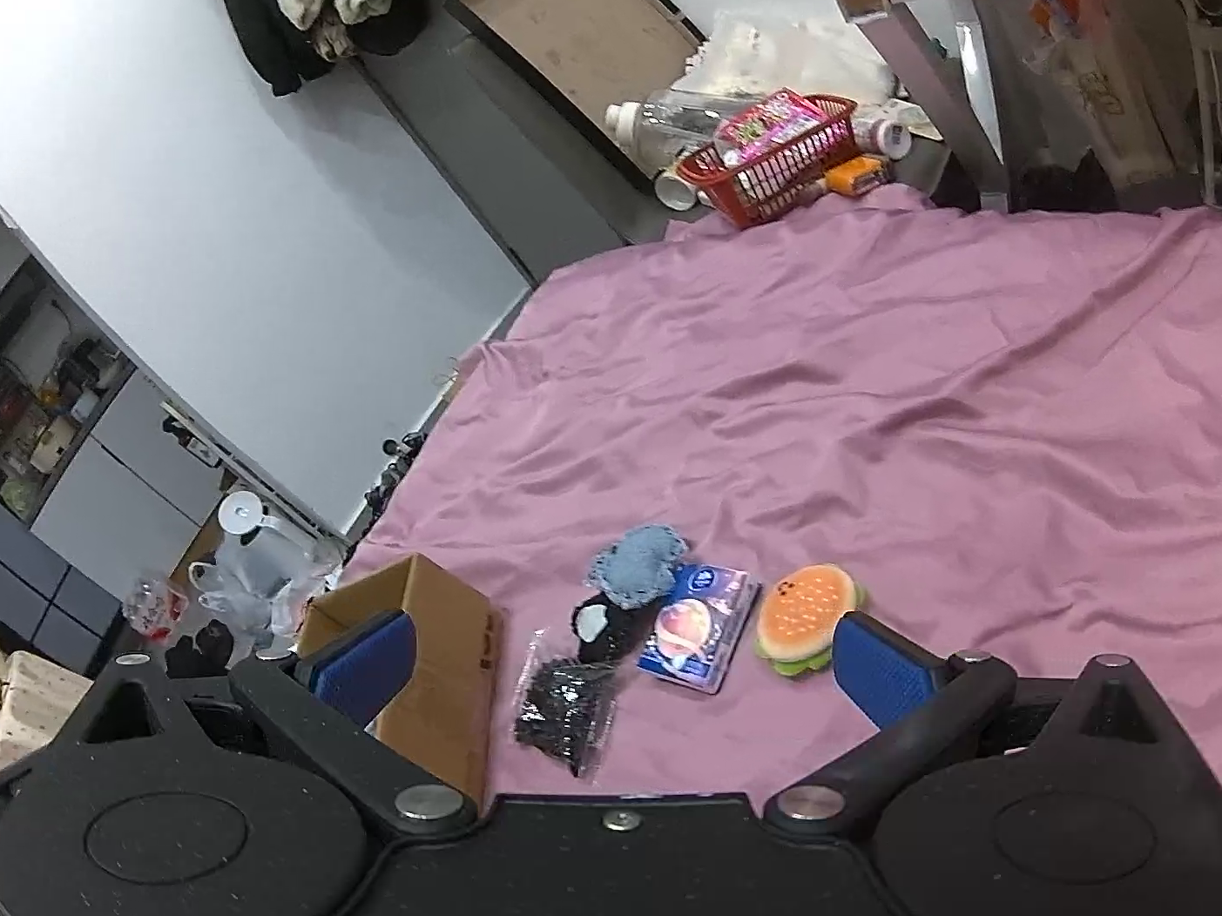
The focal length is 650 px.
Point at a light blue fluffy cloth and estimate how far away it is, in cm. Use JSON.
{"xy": [635, 569], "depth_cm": 38.8}
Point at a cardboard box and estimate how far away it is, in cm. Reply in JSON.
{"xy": [436, 723], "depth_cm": 38.6}
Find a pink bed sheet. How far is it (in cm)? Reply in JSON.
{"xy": [1036, 428], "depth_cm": 32.6}
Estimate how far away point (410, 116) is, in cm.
147.3
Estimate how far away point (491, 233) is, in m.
1.746
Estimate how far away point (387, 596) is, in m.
0.481
